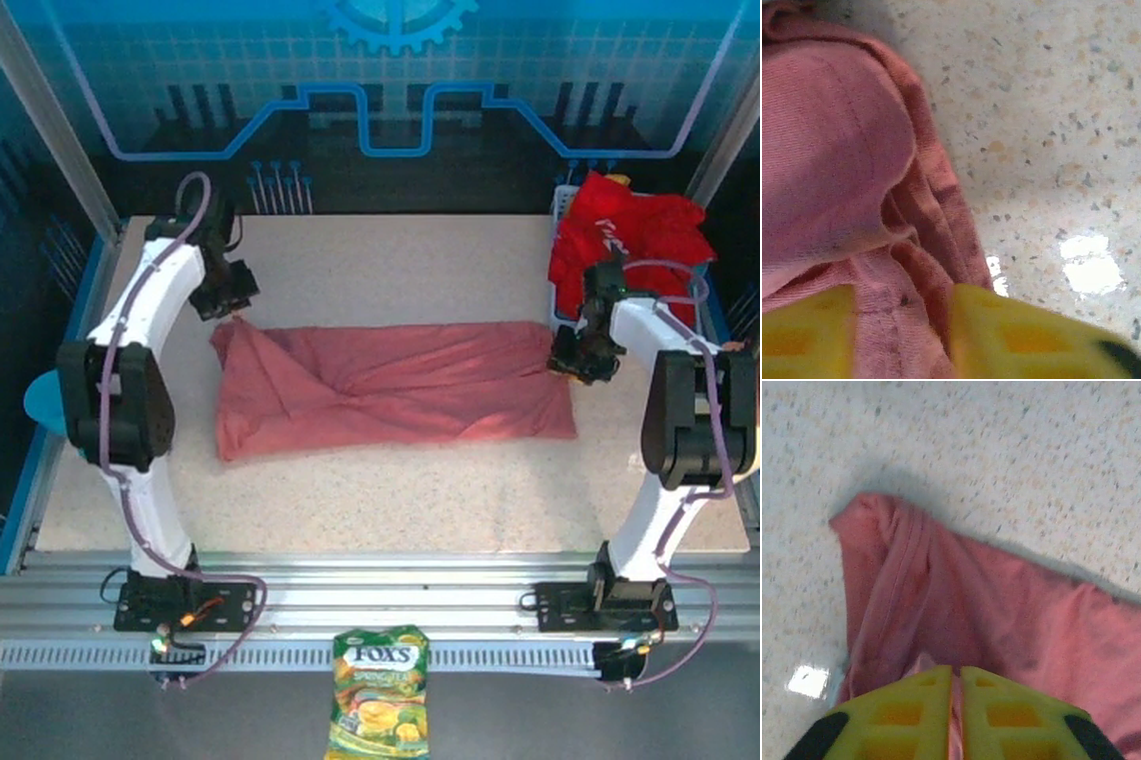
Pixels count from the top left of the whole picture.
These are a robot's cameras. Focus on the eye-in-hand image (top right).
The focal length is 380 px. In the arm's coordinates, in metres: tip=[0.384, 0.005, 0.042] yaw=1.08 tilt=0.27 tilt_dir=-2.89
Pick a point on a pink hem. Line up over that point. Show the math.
Pink hem: at (782, 179)
Spot straight below the gripper: (907, 291)
Error right in the picture ≈ -0.040 m
Error up in the picture ≈ 0.025 m
Picture right, in the arm's axes = (cos(yaw), sin(yaw)) = (cos(1.08), sin(1.08)) = (0.471, 0.882)
Picture up, in the arm's axes = (-sin(yaw), cos(yaw)) = (-0.882, 0.471)
Move = error right × picture right + error up × picture up = -0.040 × (0.471, 0.882) + 0.025 × (-0.882, 0.471) = (-0.041, -0.024) m
New position = tip + move = (0.384, 0.005) + (-0.041, -0.024) = (0.343, -0.019) m
Distance to move = √((-0.041)² + (-0.024)²) = 0.048 m
Lined up before the move (within 0.02 m)? 0.048 ≥ 0.02, so no
